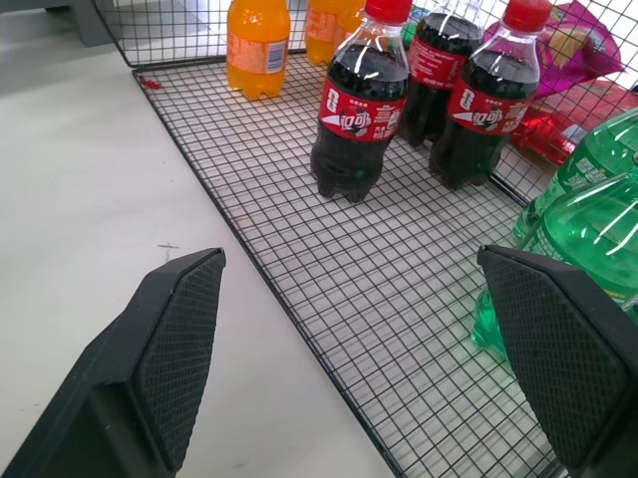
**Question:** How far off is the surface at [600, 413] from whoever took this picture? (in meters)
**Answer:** Roughly 0.062 meters.

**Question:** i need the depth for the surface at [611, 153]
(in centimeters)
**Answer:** I'd say 25.0 centimeters.

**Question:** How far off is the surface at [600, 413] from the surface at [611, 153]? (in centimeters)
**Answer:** It comes to 25.3 centimeters.

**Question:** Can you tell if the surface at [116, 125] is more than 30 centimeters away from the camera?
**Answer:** Yes.

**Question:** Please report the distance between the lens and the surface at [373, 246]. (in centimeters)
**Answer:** Estimated at 31.5 centimeters.

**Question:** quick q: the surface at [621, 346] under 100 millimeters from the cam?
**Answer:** Yes.

